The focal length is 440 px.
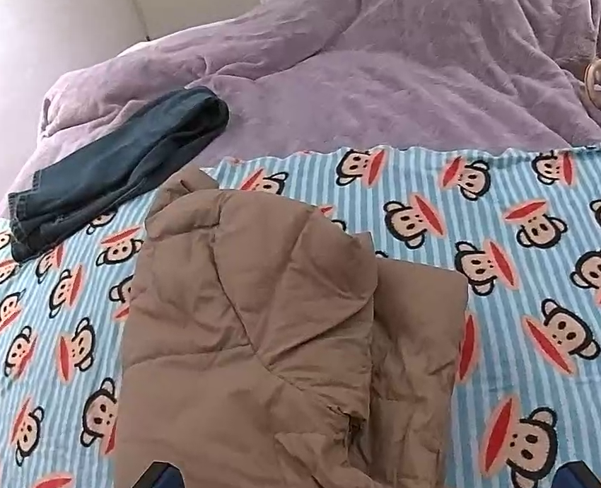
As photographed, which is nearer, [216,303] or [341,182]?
[216,303]

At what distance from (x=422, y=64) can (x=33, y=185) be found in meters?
0.796

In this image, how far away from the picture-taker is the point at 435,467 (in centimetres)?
25.9

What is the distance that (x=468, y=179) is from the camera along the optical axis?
1.839 ft

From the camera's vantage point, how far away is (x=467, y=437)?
13.07 inches

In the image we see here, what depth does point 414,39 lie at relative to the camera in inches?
32.31

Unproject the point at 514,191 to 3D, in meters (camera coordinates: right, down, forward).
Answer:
(0.280, -0.081, 0.534)

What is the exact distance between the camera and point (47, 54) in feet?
6.032

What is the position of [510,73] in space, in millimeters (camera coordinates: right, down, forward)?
(370, -342, 711)

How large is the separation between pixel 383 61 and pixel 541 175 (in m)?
0.436

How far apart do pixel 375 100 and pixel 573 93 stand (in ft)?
1.158

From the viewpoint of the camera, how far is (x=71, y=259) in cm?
62.0

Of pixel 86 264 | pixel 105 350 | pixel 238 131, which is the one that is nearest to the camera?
pixel 105 350

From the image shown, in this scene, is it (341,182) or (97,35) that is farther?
(97,35)

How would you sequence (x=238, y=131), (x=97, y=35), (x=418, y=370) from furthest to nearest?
(x=97, y=35) > (x=238, y=131) > (x=418, y=370)

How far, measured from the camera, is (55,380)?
475 millimetres

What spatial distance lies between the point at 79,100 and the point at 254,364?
3.097 feet

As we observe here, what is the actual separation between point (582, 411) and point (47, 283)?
725mm

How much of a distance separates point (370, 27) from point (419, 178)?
1.693 feet

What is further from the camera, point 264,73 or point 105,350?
point 264,73

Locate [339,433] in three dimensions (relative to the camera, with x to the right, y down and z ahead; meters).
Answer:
(0.024, 0.124, 0.267)

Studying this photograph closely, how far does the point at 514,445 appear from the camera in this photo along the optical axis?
0.316 meters

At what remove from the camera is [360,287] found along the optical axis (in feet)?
1.095
